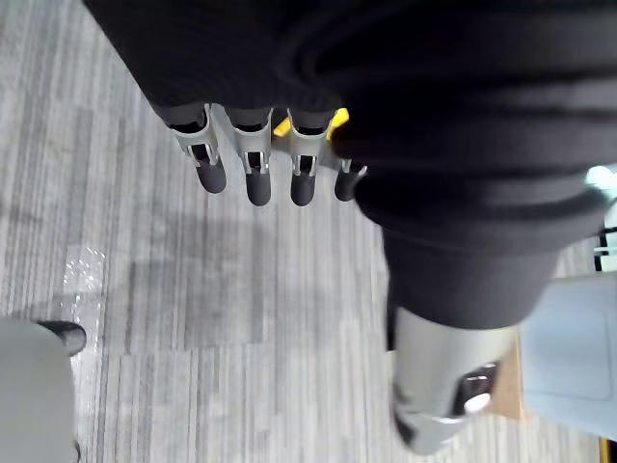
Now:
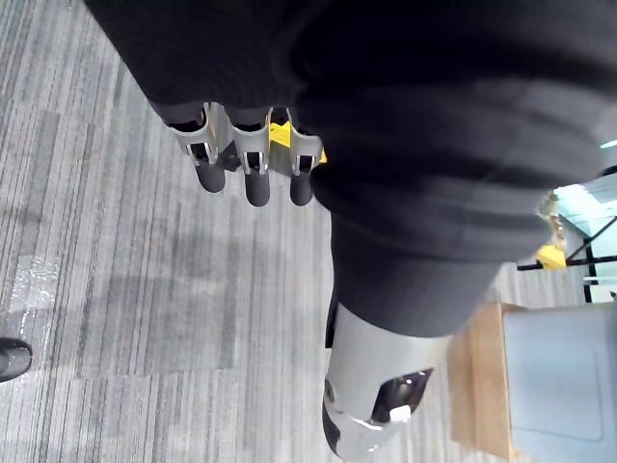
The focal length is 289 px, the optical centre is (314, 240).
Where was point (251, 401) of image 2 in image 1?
[280, 373]
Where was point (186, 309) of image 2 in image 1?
[218, 290]
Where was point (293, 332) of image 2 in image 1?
[315, 310]
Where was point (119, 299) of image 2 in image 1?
[159, 282]
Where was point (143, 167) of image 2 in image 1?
[170, 158]
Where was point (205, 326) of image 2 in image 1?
[236, 305]
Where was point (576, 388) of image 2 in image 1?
[584, 356]
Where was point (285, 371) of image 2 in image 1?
[310, 346]
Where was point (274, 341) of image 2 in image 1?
[298, 319]
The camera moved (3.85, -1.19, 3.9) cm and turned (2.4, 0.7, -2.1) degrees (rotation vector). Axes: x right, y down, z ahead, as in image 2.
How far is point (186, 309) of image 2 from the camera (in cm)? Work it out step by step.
In image 1: (218, 290)
Lens distortion: small
Corrected for the turn = (218, 290) rotated by (-2.4, -0.7, 2.1) degrees = (211, 299)
Shift in x = 211 − 186 = 25 px
Pixels from centre = 211 − 314 = -103 px
Depth = (focal length × move right − pixels from centre × move ahead) ÷ shift = (289 × 3.85 − (-103) × 3.9) ÷ 25 = (1112.65 − (-401.7)) ÷ 25 = 1514.35 ÷ 25 = 60.6 cm
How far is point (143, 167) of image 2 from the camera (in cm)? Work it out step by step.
In image 1: (170, 158)
Lens distortion: small
Corrected for the turn = (170, 158) rotated by (-2.4, -0.7, 2.1) degrees = (170, 165)
Shift in x = 170 − 143 = 27 px
Pixels from centre = 170 − 314 = -144 px
Depth = (focal length × move right − pixels from centre × move ahead) ÷ shift = (289 × 3.85 − (-144) × 3.9) ÷ 27 = (1112.65 − (-561.6)) ÷ 27 = 1674.25 ÷ 27 = 62.0 cm
